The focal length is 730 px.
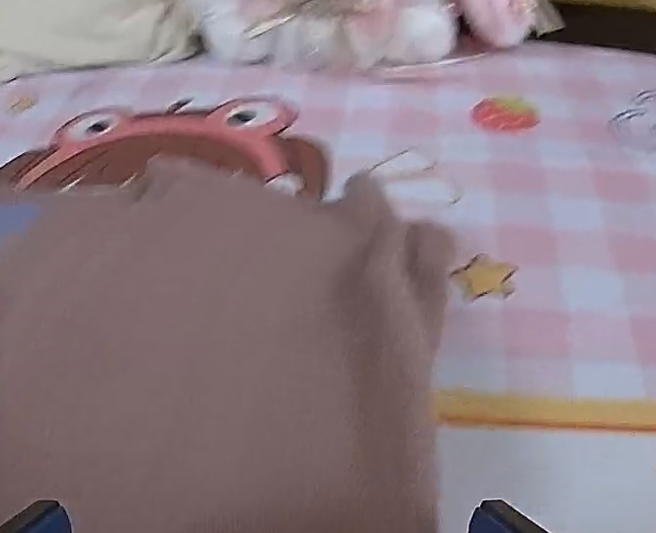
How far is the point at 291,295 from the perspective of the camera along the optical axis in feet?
0.855

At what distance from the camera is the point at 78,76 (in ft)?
1.566

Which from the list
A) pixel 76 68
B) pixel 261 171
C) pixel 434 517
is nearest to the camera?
pixel 434 517

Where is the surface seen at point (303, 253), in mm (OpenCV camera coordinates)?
(-9, -5, 278)

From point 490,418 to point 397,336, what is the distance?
0.155 ft

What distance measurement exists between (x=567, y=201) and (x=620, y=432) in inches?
5.24

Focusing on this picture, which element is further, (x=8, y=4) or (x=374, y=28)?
(x=8, y=4)

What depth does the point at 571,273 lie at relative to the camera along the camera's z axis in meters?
0.295

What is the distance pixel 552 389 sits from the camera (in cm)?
25.0

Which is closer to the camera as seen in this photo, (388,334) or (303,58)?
(388,334)

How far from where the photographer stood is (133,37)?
472 mm

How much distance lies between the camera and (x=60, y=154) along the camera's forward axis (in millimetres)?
398

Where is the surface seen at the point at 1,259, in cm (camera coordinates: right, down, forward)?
(-13.9, -0.5, 29.3)

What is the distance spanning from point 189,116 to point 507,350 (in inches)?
9.45

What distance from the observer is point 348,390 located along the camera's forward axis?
21.8cm

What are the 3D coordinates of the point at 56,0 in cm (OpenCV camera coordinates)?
(-19.2, -19.8, 48.8)

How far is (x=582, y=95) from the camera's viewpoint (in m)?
0.415

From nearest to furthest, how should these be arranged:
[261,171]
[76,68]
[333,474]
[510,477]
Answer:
[333,474], [510,477], [261,171], [76,68]

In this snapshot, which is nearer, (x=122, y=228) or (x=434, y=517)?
(x=434, y=517)

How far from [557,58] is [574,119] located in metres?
0.081

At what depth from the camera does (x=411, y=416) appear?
0.649 ft

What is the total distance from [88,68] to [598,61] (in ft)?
1.132

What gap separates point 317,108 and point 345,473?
26.4 centimetres
